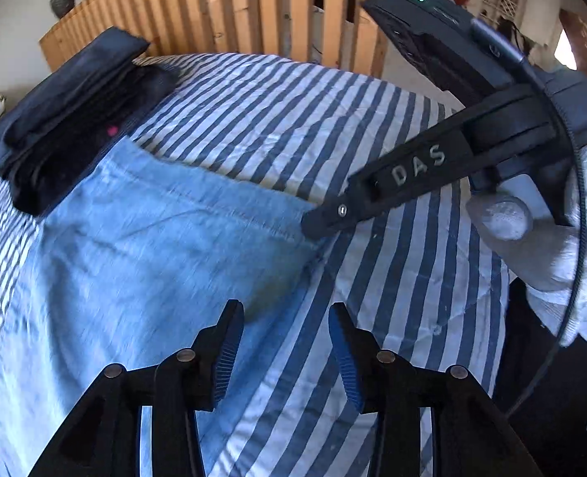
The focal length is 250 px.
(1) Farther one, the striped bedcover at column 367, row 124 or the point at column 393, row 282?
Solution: The striped bedcover at column 367, row 124.
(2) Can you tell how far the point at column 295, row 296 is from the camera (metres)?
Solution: 0.193 metres.
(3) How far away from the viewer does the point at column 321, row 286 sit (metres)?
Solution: 0.196 metres.
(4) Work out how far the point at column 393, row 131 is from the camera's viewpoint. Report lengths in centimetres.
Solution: 29.2 centimetres.
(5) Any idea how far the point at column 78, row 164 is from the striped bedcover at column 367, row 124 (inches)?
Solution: 14.6 inches.
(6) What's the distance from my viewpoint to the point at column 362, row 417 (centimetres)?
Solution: 14.5 centimetres.
